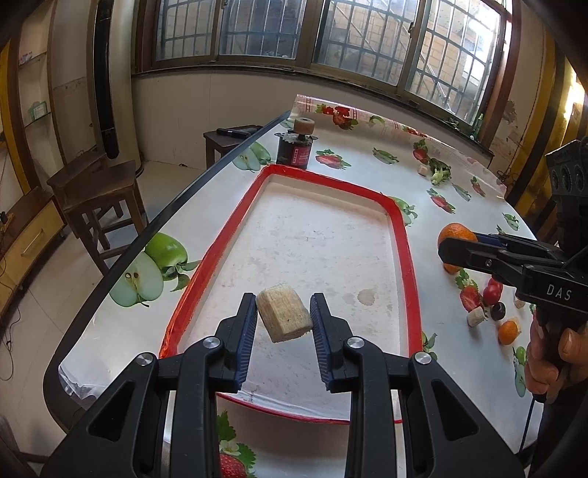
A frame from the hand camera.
the orange at pixel <456, 231> observed depth ... 127 millimetres.
closest to lens, the surface at <323, 152> or the pale beige chunk at pixel <284, 317> ... The pale beige chunk at pixel <284, 317>.
estimated depth of the red label at pixel <298, 150> ... 355 millimetres.
depth of the red-rimmed tray at pixel <402, 235> ... 266 millimetres.
